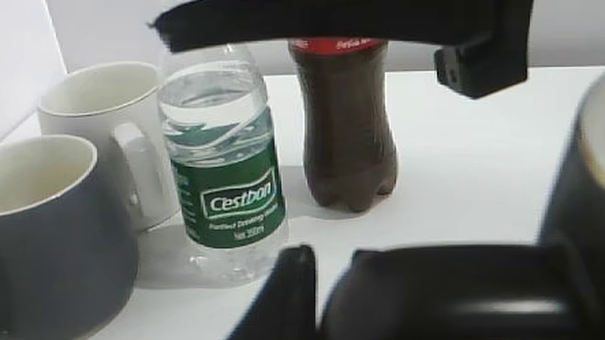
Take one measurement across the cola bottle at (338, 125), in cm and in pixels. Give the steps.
True size ≈ 5.4 cm
Endpoints: (305, 128), (388, 121)
Size in the image = √((388 - 305)² + (128 - 121)²) = 83 px
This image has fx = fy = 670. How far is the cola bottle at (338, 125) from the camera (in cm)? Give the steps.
Distance from the camera = focal length · true size / size in the image = 670 · 5.4 / 83 = 43.6 cm
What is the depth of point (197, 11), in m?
0.160
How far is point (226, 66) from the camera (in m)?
0.340
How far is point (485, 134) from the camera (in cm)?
50.8
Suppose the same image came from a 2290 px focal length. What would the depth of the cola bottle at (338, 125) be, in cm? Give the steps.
Distance from the camera = focal length · true size / size in the image = 2290 · 5.4 / 83 = 149.0 cm
